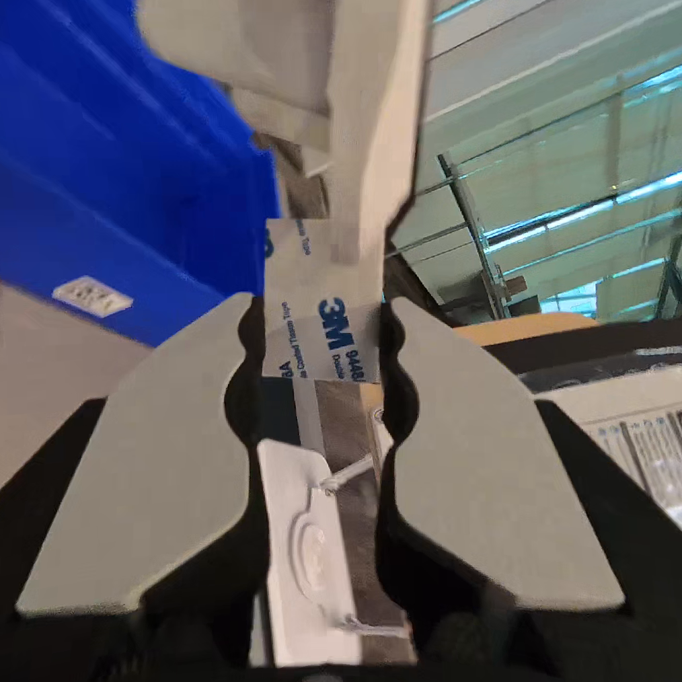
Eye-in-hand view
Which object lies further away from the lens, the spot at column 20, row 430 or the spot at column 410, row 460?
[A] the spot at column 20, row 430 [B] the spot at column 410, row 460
[A] the spot at column 20, row 430
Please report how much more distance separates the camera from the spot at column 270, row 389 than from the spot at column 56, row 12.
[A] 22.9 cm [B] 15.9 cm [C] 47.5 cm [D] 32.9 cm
[A] 22.9 cm
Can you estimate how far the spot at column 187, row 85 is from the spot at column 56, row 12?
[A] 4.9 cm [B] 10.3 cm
[B] 10.3 cm
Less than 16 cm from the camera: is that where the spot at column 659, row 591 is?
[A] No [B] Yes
[B] Yes
